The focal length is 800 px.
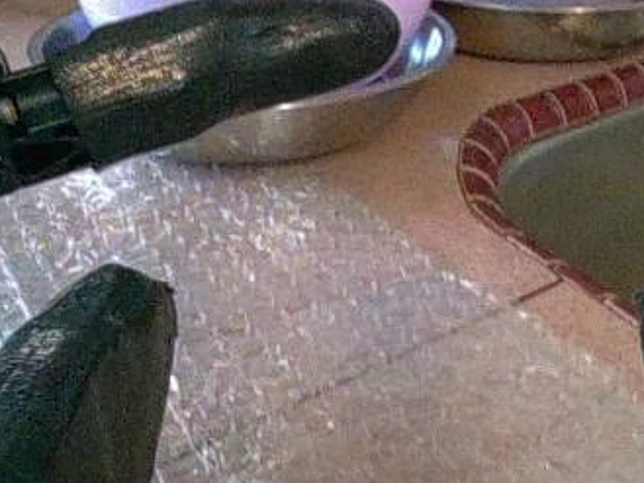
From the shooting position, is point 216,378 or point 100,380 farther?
point 216,378

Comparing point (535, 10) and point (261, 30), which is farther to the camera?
point (535, 10)

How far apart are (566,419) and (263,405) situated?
0.226 ft

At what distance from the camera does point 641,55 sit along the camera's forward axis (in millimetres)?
364

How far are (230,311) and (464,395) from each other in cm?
6.8

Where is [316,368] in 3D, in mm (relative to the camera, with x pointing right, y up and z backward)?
(-1, -31, -193)

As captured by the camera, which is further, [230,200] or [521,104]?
[521,104]

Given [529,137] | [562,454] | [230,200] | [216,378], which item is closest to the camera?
[562,454]

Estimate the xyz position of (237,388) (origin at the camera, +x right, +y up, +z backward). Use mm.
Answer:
(-20, -35, -188)

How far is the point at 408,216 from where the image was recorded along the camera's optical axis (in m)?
0.251

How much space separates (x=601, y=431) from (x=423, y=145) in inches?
5.77

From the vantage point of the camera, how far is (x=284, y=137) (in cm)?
26.6

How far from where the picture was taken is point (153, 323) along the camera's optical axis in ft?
0.299

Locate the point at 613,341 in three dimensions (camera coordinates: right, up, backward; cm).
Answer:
(7.4, -2.5, -19.7)

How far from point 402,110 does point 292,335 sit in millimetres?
122

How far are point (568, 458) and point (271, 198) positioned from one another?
0.136m

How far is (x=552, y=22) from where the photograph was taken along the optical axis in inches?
13.18

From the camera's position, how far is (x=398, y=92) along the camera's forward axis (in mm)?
273

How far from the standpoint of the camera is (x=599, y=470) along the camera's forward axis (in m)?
0.162

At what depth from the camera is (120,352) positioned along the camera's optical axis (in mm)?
80

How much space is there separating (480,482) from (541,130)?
19.5 centimetres

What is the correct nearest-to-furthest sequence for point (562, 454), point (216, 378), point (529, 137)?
point (562, 454) < point (216, 378) < point (529, 137)

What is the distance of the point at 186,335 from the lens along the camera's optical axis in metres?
0.206
